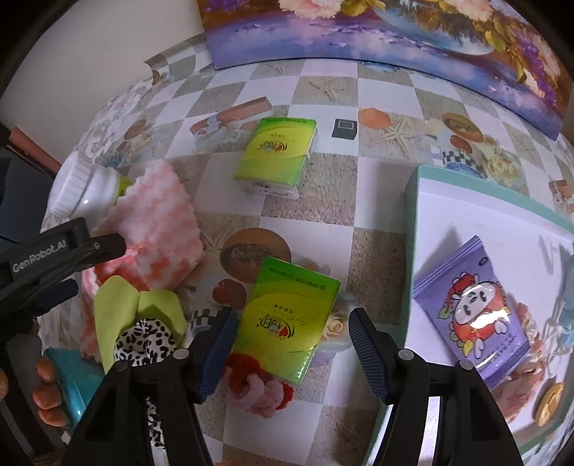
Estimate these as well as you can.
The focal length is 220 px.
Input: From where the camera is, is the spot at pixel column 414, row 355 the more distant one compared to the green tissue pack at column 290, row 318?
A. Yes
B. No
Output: B
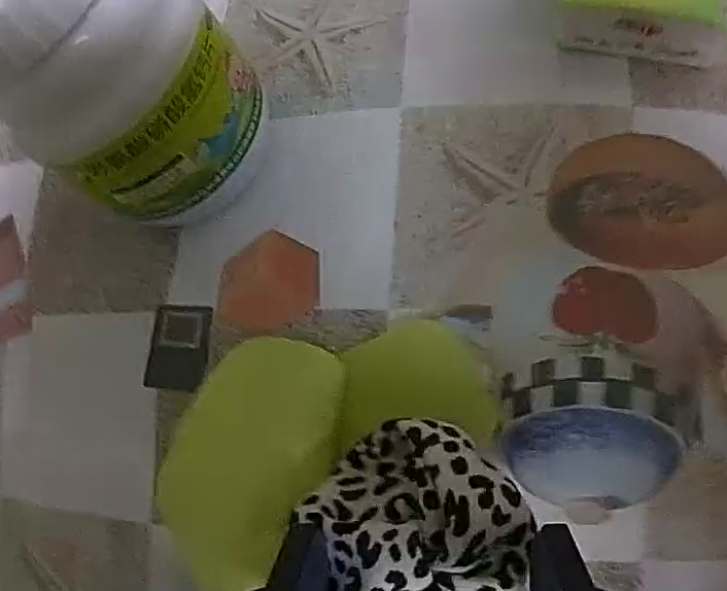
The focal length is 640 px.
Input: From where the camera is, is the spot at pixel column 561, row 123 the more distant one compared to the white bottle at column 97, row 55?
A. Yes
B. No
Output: A
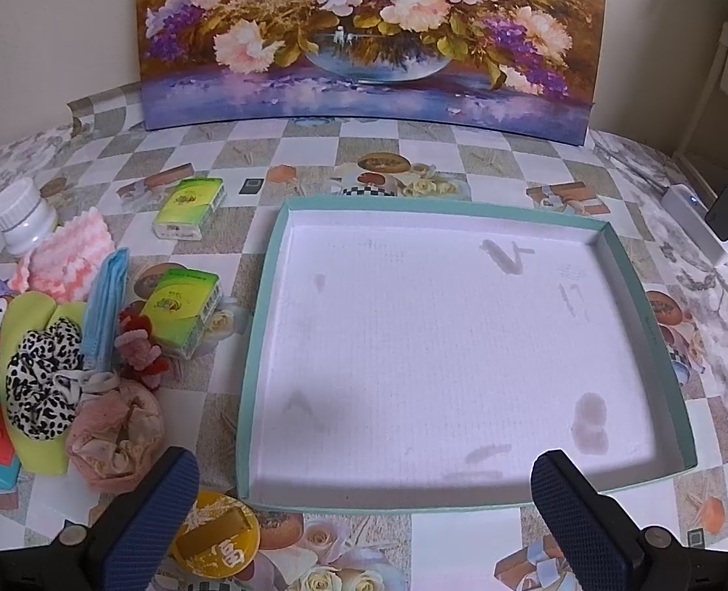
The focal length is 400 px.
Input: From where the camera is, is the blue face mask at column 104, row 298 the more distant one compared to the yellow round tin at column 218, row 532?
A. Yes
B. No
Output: A
